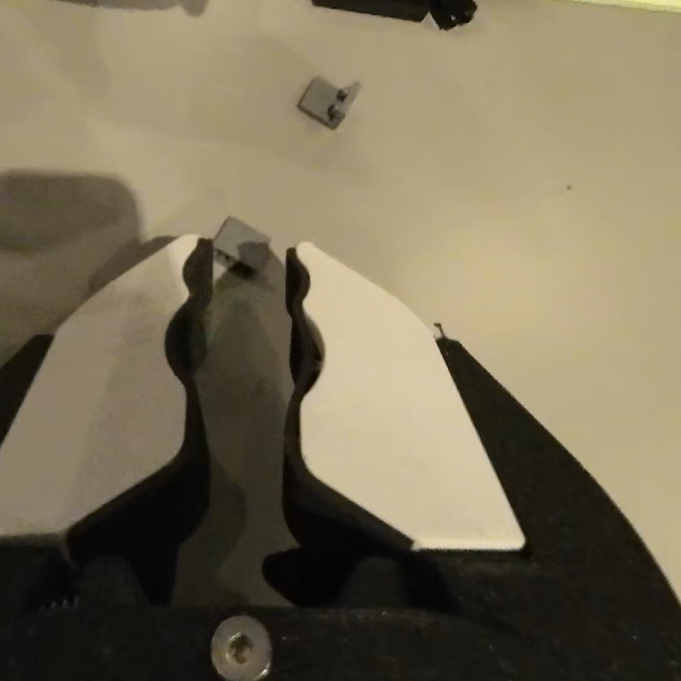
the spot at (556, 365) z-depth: 21 cm
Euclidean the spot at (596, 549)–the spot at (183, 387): 6 cm
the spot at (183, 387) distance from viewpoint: 8 cm
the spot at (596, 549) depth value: 7 cm
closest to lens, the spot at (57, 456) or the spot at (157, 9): the spot at (57, 456)
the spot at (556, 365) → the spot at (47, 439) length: 18 cm
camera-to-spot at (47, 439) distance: 7 cm
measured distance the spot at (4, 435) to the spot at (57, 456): 1 cm
